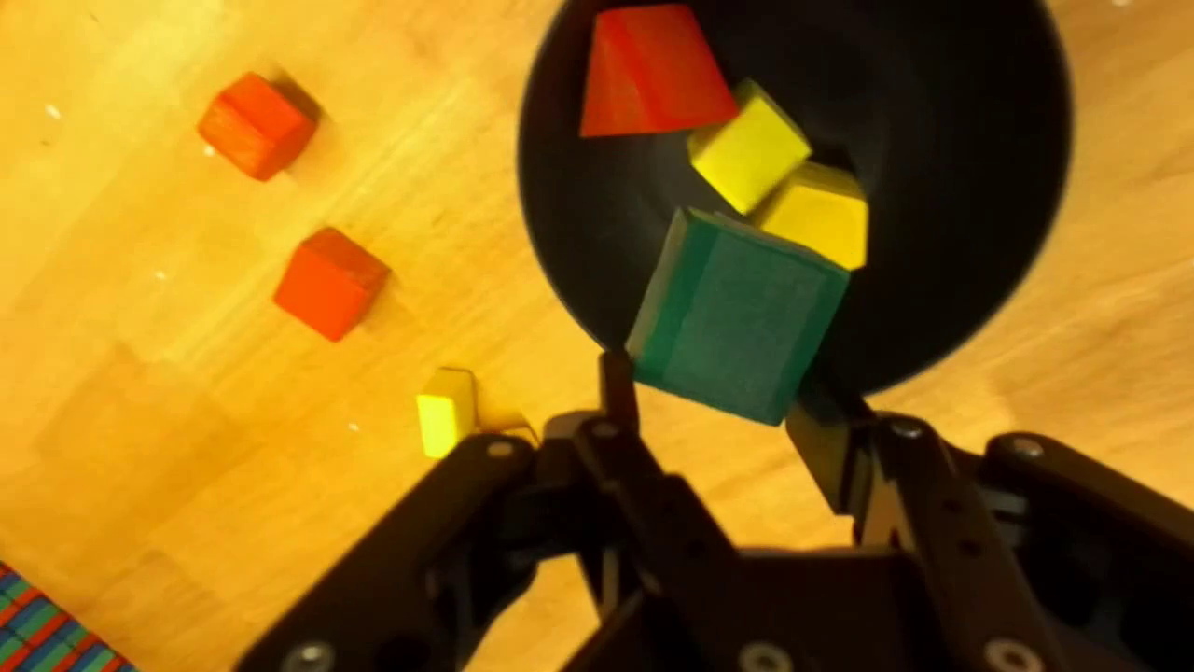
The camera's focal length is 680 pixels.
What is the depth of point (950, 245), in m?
0.250
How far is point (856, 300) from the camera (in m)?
0.276
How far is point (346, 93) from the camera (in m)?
0.300
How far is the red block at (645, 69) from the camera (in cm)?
24.1
